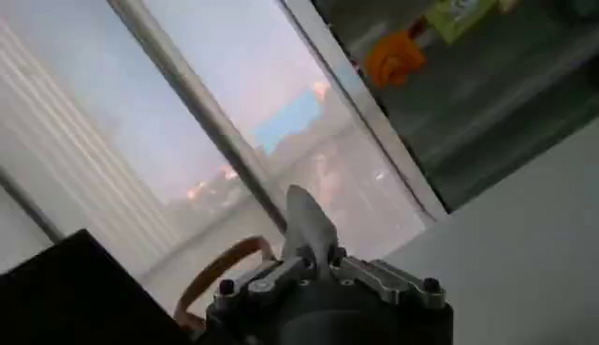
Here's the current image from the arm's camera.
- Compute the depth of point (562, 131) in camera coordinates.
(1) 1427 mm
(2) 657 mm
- (1)
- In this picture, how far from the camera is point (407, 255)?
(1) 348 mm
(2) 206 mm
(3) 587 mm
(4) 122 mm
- (3)
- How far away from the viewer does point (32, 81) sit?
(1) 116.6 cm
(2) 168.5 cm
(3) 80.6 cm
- (2)
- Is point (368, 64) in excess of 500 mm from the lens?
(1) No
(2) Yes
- (2)
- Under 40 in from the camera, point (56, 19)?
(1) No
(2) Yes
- (1)
